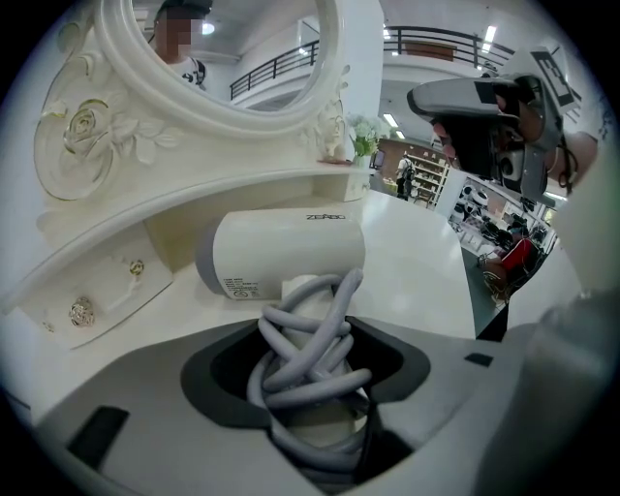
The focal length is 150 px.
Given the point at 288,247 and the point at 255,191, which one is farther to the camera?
the point at 255,191

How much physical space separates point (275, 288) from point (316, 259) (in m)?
0.039

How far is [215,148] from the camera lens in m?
0.180

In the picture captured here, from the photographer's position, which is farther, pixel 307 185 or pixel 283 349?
pixel 307 185

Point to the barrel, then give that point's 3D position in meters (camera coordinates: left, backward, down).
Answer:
(291, 250), at (0.013, -0.103, 0.002)

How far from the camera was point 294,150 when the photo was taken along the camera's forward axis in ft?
1.005

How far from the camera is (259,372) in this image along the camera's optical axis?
0.073m

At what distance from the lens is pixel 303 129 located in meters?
0.291

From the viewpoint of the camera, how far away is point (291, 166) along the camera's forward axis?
0.319m

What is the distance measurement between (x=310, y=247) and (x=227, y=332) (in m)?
0.078

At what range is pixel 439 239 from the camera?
25.3cm

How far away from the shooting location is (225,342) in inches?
2.52

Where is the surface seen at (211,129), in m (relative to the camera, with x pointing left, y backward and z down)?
(0.144, -0.155, -0.174)

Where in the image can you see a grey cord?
(310,349)

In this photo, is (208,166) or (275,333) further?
(208,166)

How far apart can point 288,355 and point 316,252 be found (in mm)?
67

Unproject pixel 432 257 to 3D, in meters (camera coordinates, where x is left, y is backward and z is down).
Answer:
(-0.201, -0.198, 0.015)

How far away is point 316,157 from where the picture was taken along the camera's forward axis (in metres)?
0.373

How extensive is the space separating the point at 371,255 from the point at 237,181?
19.3 centimetres
